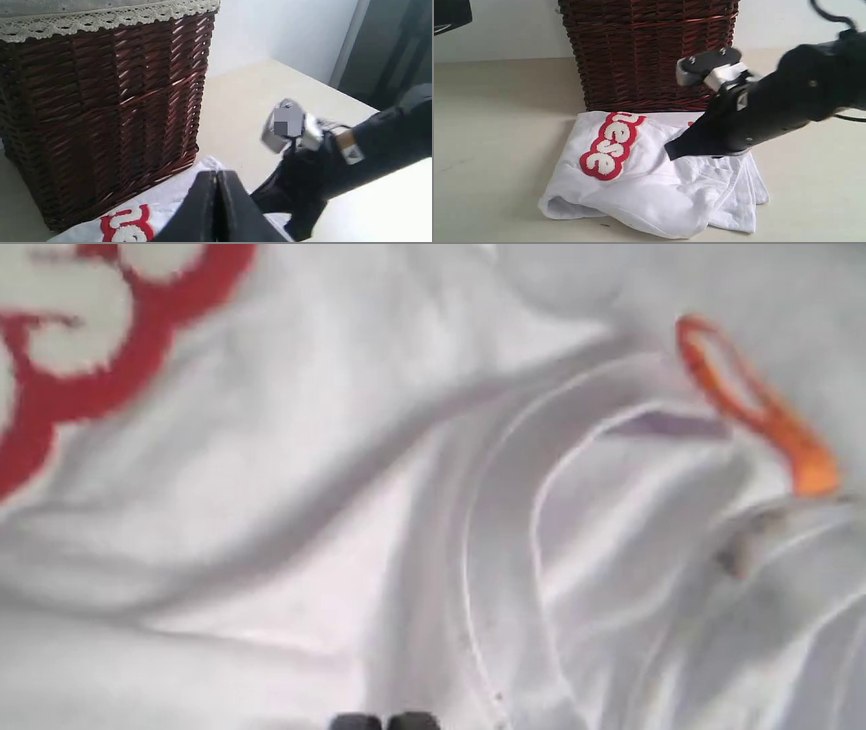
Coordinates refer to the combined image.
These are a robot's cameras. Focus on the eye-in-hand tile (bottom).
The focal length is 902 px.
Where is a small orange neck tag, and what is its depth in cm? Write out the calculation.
Location: (749, 400)
Endpoints: (675, 323), (832, 493)
Span in pixels = √((832 − 675)² + (493 − 323)²) = 231 px
Real span ≈ 6.1 cm
Distance = focal length × real span ÷ span in pixels = 902 × 6.1 ÷ 231 = 23.8 cm
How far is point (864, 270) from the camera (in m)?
0.245
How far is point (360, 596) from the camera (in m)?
0.233
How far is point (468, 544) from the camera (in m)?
0.234
